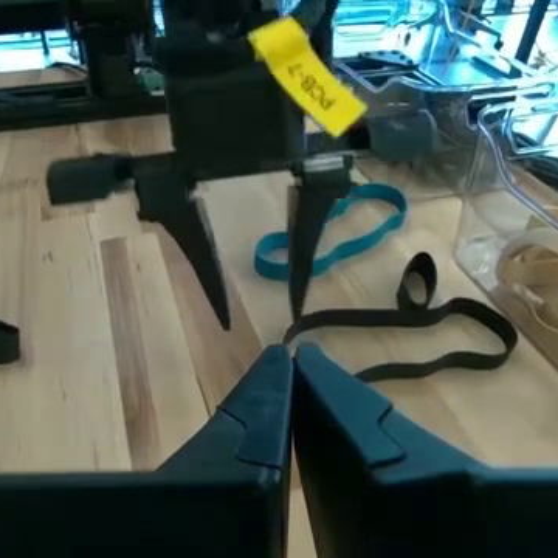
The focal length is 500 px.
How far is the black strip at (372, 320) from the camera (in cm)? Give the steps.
Physical span ≈ 13.5 cm
Endpoints: (287, 331), (489, 307)
Span in pixels = √((489 − 287)² + (331 − 307)²) = 203 px
Depth = focal length × physical span / span in pixels = 500 × 13.5 / 203 = 33.3 cm
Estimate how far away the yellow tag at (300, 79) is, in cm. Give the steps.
Physical span ≈ 1.5 cm
Endpoints: (287, 91), (322, 62)
Span in pixels = √((322 − 287)² + (91 − 62)²) = 45 px
Depth = focal length × physical span / span in pixels = 500 × 1.5 / 45 = 16.7 cm
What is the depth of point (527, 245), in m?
0.320
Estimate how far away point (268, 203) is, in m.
0.433
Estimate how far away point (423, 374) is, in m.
0.296
